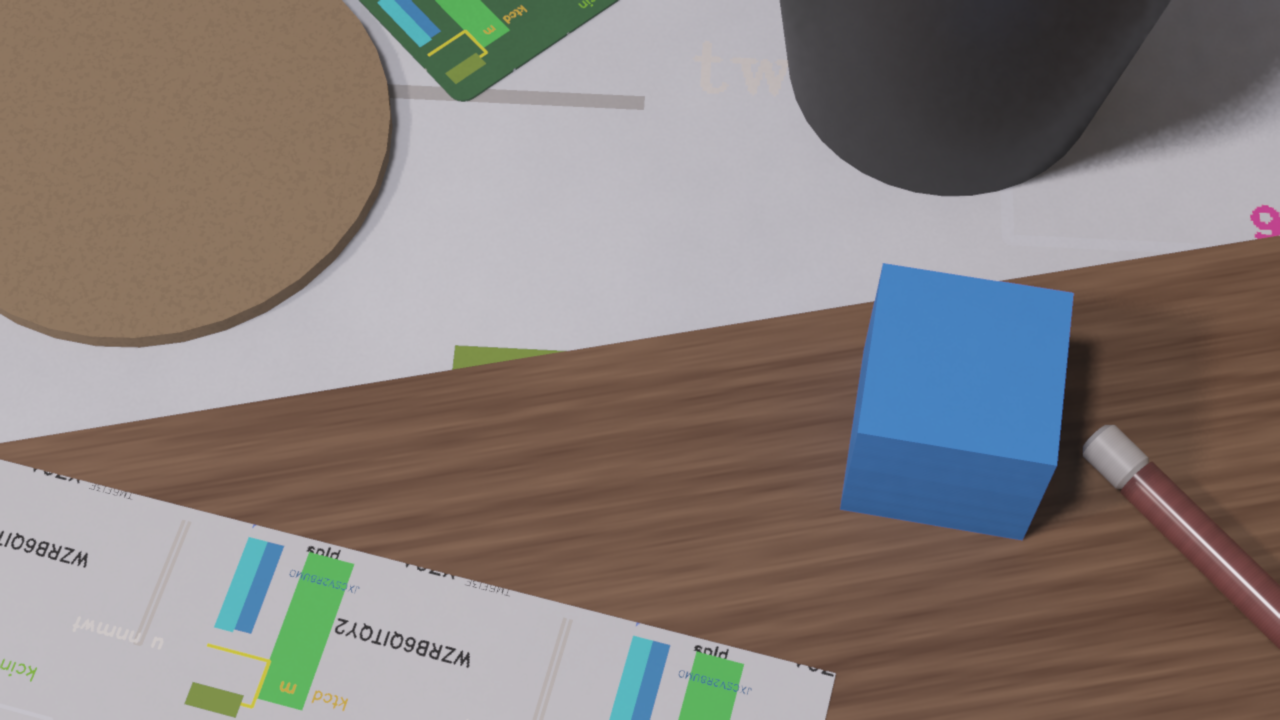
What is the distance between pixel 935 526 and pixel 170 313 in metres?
0.147

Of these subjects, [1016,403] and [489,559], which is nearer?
[1016,403]

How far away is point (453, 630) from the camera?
341 mm

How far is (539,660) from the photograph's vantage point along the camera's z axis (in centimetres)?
33.9

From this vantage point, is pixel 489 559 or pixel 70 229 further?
pixel 70 229

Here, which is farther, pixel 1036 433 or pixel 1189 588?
pixel 1189 588

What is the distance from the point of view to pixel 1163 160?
0.386 meters

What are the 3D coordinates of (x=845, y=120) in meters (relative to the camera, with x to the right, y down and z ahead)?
(0.039, -0.045, 0.370)

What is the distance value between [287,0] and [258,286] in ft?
0.219

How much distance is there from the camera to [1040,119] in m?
0.354

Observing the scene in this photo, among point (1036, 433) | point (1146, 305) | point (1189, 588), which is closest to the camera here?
point (1036, 433)

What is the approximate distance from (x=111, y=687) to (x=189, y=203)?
95 millimetres

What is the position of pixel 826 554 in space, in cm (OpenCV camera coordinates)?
(3.3, 3.4, 34.8)

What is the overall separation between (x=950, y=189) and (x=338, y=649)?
14.5cm

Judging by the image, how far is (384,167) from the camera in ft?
1.260

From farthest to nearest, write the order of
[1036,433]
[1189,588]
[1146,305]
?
1. [1146,305]
2. [1189,588]
3. [1036,433]

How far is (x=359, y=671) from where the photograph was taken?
1.109 ft

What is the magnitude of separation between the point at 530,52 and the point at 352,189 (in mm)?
48

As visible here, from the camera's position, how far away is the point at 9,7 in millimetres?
399

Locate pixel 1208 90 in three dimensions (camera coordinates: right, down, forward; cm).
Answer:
(11.4, -5.4, 39.4)

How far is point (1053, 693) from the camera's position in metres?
0.336

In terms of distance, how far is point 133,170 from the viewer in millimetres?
381

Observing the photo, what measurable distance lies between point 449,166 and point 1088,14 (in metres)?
0.131
